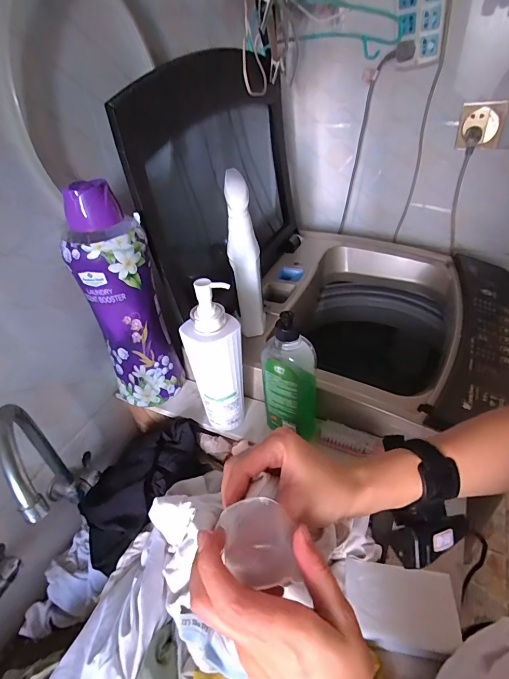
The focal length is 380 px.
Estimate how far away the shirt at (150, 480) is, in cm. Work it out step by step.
Edges: (201, 429), (89, 546)
Physical size ≈ 24.8 cm
Apparent size = sqrt((201 - 89)^2 + (546 - 429)^2) = 162 px
Depth = focal length * physical size / apparent size = 380 * 24.8 / 162 = 58.2 cm
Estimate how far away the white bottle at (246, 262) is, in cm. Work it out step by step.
Edges: (236, 170), (250, 337)
Physical size ≈ 27.4 cm
Apparent size = sqrt((250 - 236)^2 + (337 - 170)^2) = 168 px
Depth = focal length * physical size / apparent size = 380 * 27.4 / 168 = 62.0 cm
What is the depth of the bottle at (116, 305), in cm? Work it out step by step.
Edges: (76, 181), (165, 402)
Physical size ≈ 35.0 cm
Apparent size = sqrt((165 - 76)^2 + (402 - 181)^2) = 238 px
Depth = focal length * physical size / apparent size = 380 * 35.0 / 238 = 55.9 cm
